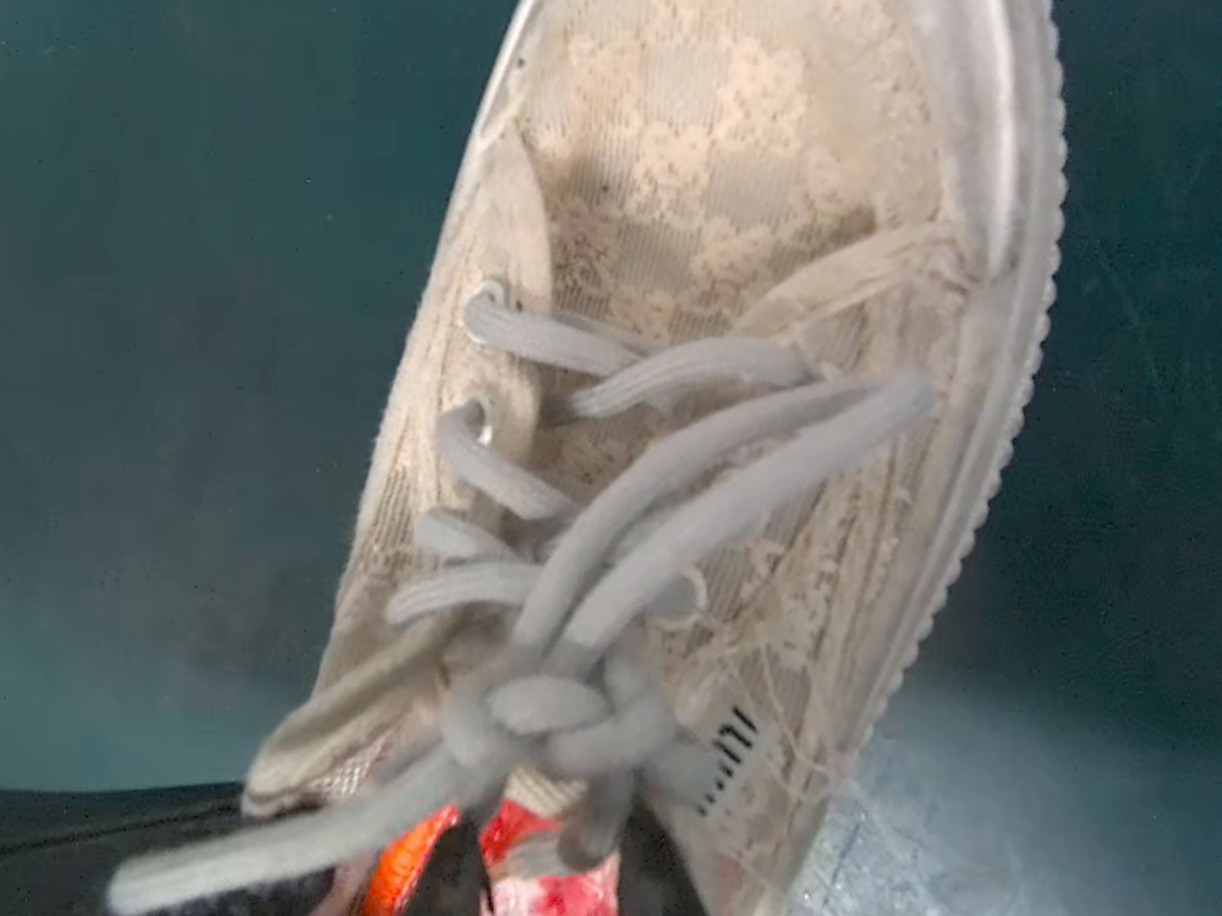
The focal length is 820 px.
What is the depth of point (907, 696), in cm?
15.4
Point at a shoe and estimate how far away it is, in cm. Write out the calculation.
Location: (768, 339)
Edge pixels: (392, 389), (923, 634)
Size in the image = √((923 - 392)² + (634 - 389)²) = 585 px
Physical size ≈ 8.7 cm
Depth = focal length × physical size / size in the image = 820 × 8.7 / 585 = 12.2 cm
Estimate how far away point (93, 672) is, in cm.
23.1
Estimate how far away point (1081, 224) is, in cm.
14.6
